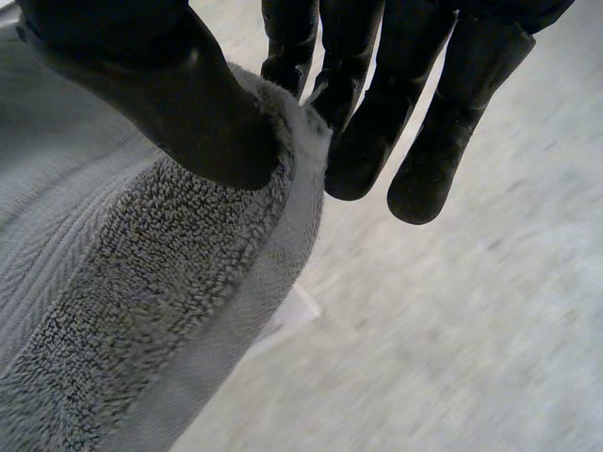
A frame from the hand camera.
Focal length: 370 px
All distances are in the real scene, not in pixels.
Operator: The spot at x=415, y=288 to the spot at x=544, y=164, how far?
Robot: 347 mm.
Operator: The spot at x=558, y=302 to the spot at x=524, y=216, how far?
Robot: 147 mm.
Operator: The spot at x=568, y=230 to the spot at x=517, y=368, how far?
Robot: 255 mm.
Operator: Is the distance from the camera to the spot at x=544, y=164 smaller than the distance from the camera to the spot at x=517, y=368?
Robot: Nope.
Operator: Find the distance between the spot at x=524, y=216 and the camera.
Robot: 621 mm.
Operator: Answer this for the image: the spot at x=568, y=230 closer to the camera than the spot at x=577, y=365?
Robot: Nope.
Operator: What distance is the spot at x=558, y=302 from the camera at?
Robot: 563 mm.
